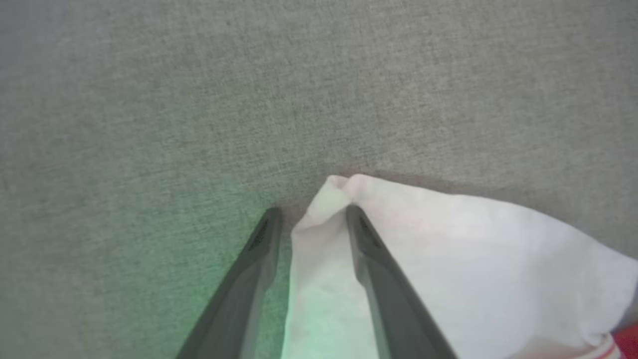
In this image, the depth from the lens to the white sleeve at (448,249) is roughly 0.10 metres.
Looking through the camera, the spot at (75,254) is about 0.08 metres away.
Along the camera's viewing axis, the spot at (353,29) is 0.09 metres out.
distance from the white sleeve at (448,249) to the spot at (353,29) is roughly 0.10 metres
